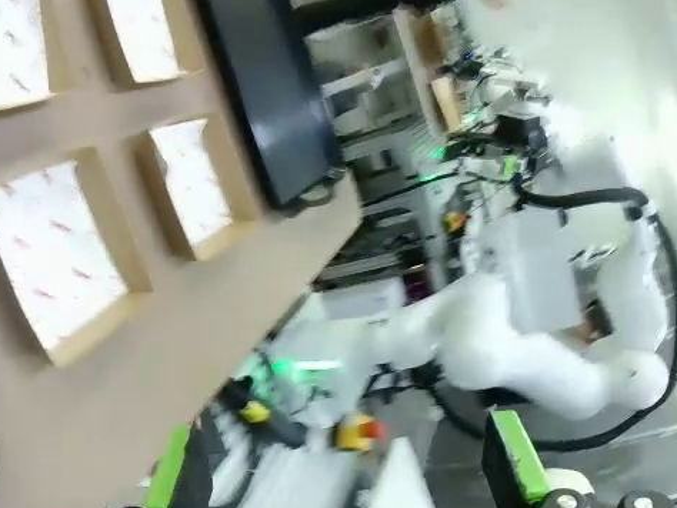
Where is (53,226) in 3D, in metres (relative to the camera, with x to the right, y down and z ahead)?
(-0.234, -0.023, 0.382)

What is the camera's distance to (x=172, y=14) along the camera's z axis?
0.559 m

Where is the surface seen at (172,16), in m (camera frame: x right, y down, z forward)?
(-0.202, -0.286, 0.559)

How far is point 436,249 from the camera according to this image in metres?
2.432

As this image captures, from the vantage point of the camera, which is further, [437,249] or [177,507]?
[437,249]

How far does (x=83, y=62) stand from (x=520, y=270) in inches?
89.73

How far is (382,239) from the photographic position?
8.431ft

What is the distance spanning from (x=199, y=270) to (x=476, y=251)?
86.95 inches

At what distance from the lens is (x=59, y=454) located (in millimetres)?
334

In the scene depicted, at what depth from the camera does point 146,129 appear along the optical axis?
20.25 inches

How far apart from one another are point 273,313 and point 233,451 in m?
0.241

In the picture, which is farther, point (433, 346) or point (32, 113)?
point (433, 346)

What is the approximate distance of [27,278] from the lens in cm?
34.8

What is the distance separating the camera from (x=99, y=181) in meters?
0.413

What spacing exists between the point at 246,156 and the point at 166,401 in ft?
1.167

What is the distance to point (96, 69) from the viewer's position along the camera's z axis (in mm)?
455

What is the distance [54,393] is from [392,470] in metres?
0.943

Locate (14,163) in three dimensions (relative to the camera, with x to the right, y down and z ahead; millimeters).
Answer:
(-260, -73, 356)

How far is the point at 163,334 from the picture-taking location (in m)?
0.478

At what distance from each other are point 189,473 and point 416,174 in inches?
92.04

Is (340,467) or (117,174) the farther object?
(340,467)

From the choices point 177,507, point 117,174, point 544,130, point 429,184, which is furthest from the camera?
point 429,184

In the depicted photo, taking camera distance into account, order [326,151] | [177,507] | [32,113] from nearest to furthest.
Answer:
1. [177,507]
2. [32,113]
3. [326,151]
